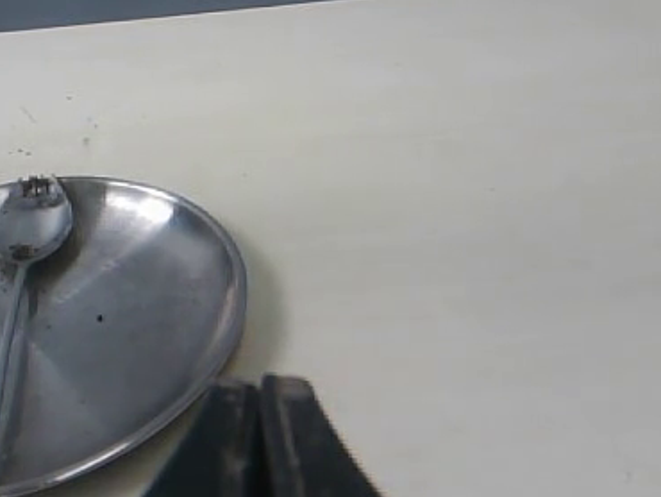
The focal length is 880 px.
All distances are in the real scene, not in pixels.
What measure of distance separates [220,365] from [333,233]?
11.1 centimetres

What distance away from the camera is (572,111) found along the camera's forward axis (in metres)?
0.533

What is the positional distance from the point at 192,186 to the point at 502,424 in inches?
8.70

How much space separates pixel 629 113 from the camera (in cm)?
52.9

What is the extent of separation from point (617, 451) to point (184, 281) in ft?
0.640

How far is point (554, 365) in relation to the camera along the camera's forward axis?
37.3 cm

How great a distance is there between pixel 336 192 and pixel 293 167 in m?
0.036

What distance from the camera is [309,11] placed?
663mm

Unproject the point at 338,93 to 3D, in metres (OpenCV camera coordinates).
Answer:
(0.005, -0.099, 0.562)

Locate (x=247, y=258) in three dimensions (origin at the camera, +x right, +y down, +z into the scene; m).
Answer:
(-0.041, 0.005, 0.434)

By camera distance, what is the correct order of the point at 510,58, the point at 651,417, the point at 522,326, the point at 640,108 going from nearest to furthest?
1. the point at 651,417
2. the point at 522,326
3. the point at 640,108
4. the point at 510,58

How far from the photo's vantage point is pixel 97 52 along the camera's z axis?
0.623m

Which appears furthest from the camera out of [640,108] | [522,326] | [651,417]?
[640,108]

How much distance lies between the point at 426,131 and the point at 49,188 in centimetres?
21.8

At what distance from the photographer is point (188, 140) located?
52.3 centimetres

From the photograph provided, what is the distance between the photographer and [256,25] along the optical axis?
64.7 cm

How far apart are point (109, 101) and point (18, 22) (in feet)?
1.091

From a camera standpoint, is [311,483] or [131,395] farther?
[131,395]

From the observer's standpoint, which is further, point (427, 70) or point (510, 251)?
point (427, 70)

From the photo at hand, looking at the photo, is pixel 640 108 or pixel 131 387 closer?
pixel 131 387

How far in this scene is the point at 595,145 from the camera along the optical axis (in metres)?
0.502

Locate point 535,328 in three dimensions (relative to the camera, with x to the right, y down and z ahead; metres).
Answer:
(0.088, 0.034, 0.391)

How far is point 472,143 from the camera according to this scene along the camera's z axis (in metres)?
0.509
